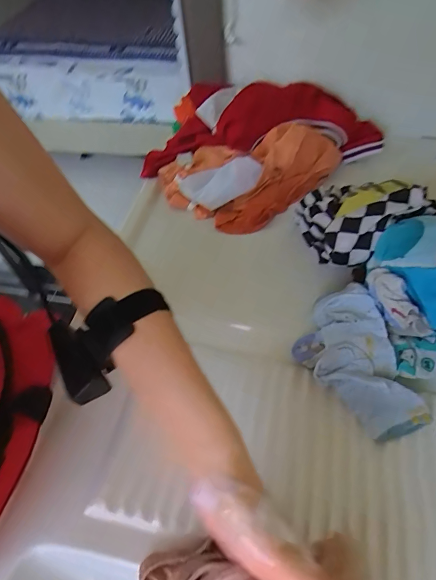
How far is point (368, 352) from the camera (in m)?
0.381
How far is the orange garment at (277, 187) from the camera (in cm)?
64.8
